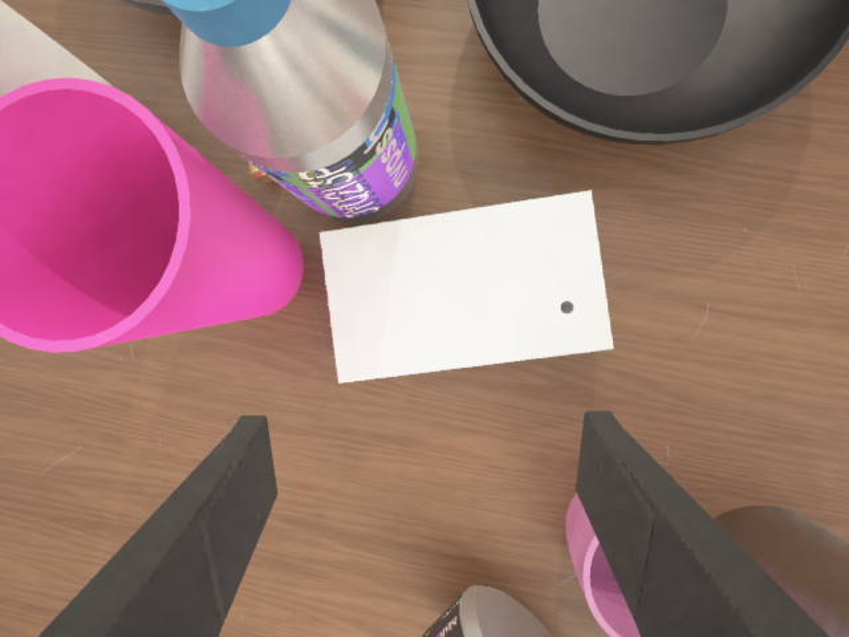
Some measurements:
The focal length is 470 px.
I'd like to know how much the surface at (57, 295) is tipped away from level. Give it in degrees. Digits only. 84
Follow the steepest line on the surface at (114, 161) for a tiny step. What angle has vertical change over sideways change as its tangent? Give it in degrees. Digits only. 85
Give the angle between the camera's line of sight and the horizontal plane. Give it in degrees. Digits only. 85
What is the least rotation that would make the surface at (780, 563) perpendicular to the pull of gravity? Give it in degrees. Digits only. 90
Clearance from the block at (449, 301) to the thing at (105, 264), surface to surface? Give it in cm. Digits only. 1.5
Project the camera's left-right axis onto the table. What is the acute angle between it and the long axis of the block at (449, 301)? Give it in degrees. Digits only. 8
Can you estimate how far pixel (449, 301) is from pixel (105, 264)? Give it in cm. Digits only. 13.3
